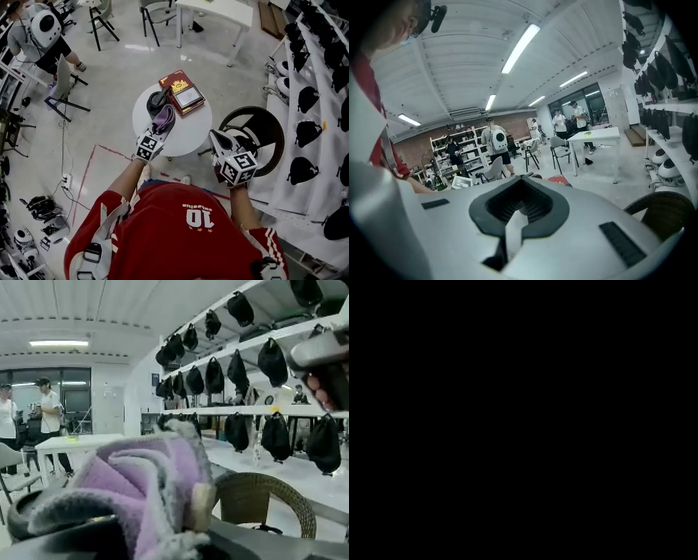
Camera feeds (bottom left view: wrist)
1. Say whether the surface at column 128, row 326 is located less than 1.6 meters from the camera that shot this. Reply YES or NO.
NO
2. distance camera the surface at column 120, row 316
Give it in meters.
2.679 meters
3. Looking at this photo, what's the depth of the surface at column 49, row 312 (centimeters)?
205.6 centimeters
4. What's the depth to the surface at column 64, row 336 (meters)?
2.960 meters
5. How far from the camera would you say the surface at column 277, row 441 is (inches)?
29.6 inches
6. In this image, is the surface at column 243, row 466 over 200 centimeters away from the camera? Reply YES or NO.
NO
